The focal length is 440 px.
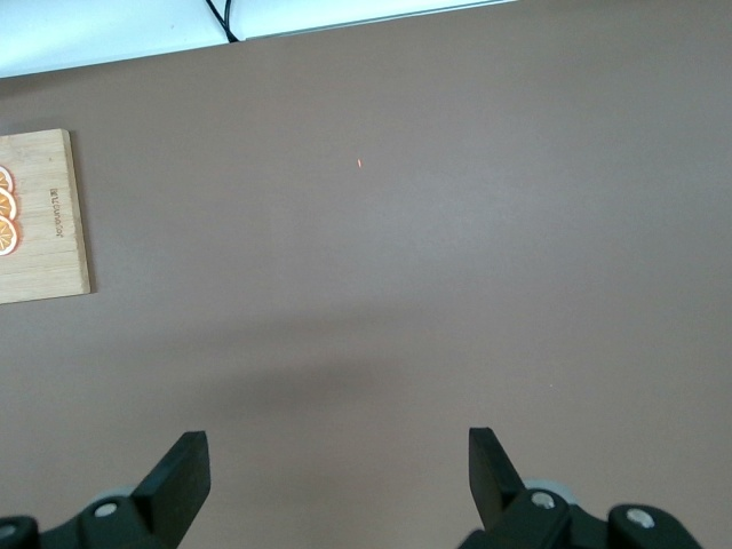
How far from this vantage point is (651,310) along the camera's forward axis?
24.10 inches

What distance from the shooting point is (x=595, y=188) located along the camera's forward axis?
1.999 feet

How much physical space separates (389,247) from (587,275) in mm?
279

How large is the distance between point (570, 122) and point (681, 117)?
5.90 inches

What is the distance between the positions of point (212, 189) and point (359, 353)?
31.6cm

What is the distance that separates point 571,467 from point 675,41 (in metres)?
0.606

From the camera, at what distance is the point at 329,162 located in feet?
2.047

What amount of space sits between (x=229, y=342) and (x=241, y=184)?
0.747 ft

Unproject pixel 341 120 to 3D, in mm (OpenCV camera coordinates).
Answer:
(-39, -219, 621)

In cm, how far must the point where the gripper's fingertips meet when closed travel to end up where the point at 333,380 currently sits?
48.2

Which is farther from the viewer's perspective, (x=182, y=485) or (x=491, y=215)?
(x=491, y=215)

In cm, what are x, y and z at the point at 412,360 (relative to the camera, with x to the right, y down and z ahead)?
(6.2, 12.0, 62.9)

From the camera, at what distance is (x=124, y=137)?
63.5 cm

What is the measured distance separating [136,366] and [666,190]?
794mm

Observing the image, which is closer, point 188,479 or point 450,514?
point 188,479

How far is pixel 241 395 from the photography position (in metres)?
0.642

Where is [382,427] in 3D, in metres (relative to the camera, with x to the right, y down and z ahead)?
(0.020, 0.217, 0.635)

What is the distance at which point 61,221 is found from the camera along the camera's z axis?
2.064ft

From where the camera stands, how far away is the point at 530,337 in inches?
24.45

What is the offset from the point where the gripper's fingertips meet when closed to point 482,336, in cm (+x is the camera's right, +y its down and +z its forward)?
(17.0, 2.6, 46.0)

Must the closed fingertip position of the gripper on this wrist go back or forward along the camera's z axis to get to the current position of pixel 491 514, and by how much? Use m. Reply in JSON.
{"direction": "back", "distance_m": 0.039}

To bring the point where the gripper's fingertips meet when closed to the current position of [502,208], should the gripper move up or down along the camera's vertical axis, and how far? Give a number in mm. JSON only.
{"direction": "up", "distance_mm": 154}

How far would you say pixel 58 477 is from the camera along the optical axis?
0.658 metres

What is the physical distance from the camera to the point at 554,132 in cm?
60.9

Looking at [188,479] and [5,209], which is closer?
[188,479]
